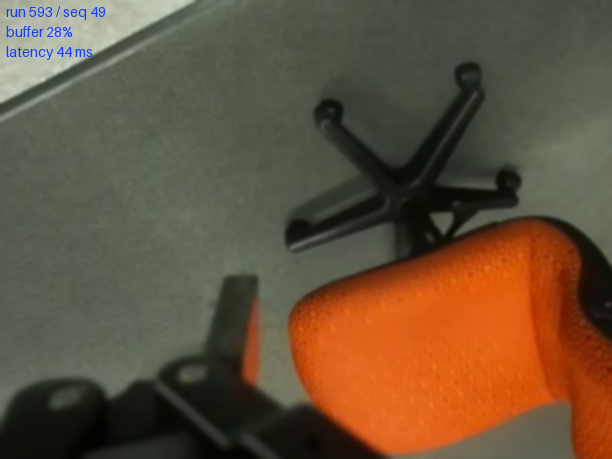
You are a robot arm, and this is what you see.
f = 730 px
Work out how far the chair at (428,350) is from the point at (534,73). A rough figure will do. The distance from the chair at (428,350) to the point at (534,73) is 0.8 meters.
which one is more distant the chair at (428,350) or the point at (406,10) Between the point at (406,10) and the chair at (428,350), the one that lies farther from the camera is the point at (406,10).
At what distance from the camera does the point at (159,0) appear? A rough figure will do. In this image, the depth of the point at (159,0) is roughly 1.5 meters.
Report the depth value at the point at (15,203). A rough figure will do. The point at (15,203) sits 1.7 meters from the camera.
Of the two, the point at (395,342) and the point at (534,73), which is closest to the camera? Comparing the point at (395,342) and the point at (534,73), the smaller distance from the camera belongs to the point at (395,342).
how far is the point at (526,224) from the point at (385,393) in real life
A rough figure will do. In the real scene, the point at (385,393) and the point at (526,224) are separated by 0.4 meters, point to point.
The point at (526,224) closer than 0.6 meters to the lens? no
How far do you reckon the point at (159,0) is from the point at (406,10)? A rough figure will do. Measured in 3D, the distance from the point at (159,0) to the point at (406,10) is 0.5 meters.
